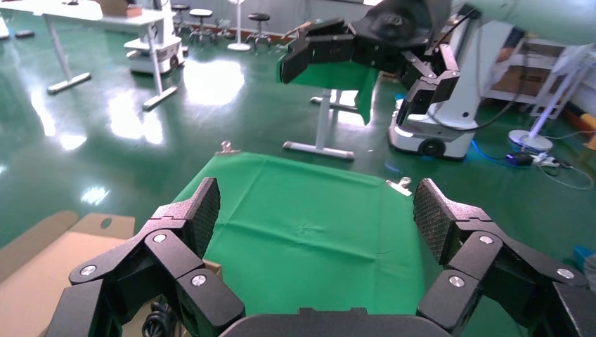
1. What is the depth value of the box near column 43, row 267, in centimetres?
about 60.4 centimetres
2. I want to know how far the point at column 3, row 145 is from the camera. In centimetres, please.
about 208.6 centimetres
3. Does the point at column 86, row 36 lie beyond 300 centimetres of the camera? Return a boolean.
true
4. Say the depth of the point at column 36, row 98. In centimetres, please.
about 268.2 centimetres
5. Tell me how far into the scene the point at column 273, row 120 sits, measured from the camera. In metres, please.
about 2.737 metres
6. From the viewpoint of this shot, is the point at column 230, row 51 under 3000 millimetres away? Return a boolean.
false
